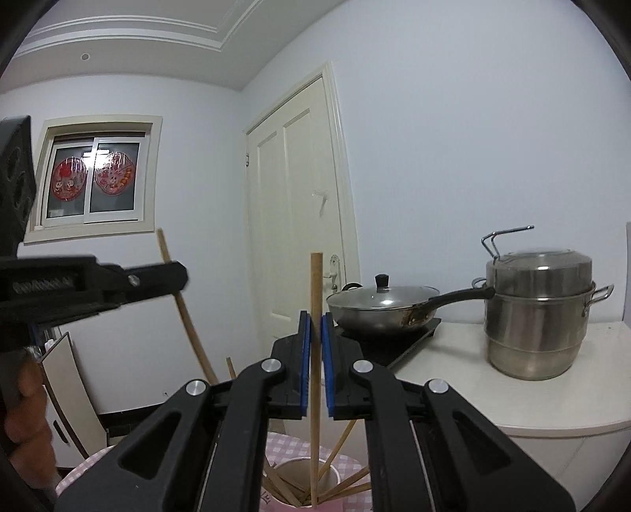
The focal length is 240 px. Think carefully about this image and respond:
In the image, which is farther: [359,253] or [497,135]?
[359,253]

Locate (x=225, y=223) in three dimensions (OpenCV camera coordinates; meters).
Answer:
(-0.634, -0.236, 1.646)

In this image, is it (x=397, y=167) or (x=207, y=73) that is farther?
(x=207, y=73)

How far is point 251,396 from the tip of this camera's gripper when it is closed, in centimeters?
7.0

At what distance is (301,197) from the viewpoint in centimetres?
124.8

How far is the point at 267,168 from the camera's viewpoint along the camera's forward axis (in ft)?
4.84

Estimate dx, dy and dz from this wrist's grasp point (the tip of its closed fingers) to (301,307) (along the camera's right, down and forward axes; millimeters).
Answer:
(-71, 241, 1189)

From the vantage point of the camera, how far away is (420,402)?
0.211 feet

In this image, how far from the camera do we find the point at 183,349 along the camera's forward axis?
1.38m

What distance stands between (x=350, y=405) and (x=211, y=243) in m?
1.68

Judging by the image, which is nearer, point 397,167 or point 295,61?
point 397,167

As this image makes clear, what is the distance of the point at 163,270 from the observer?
0.12 metres

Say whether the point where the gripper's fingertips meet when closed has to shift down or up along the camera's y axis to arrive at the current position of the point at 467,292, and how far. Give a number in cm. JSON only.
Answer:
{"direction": "down", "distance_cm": 2.5}

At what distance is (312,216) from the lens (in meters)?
1.20

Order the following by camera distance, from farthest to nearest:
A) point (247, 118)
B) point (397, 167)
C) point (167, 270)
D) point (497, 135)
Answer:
1. point (247, 118)
2. point (397, 167)
3. point (497, 135)
4. point (167, 270)

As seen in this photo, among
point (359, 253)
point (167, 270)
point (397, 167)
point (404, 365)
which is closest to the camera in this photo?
point (167, 270)

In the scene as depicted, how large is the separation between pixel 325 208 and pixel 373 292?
555 millimetres

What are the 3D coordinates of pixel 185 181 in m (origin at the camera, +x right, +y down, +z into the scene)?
(-0.888, -0.522, 1.456)

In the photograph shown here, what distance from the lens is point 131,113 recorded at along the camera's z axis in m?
1.14

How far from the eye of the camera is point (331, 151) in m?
1.07

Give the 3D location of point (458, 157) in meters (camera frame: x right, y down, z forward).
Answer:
(0.478, -0.330, 0.659)

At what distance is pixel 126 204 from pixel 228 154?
0.84m

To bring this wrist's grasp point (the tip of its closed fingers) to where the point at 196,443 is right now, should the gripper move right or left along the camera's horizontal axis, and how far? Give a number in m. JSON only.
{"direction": "left", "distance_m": 0.033}

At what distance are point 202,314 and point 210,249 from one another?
0.45 meters

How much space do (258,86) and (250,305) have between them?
5.621 feet

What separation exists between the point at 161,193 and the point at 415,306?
1583 millimetres

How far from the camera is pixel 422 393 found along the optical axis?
0.07m
